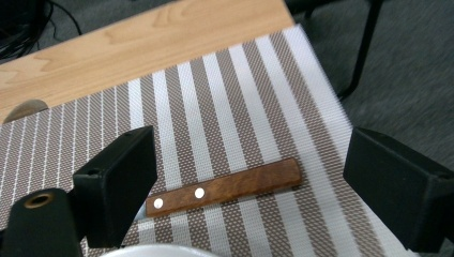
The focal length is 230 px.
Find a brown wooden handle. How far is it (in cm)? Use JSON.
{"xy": [225, 187], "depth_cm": 14.0}
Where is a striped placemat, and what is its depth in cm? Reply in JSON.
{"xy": [225, 107], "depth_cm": 17.2}
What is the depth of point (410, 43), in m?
0.827
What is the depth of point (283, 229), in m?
0.134
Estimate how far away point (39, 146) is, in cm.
19.2
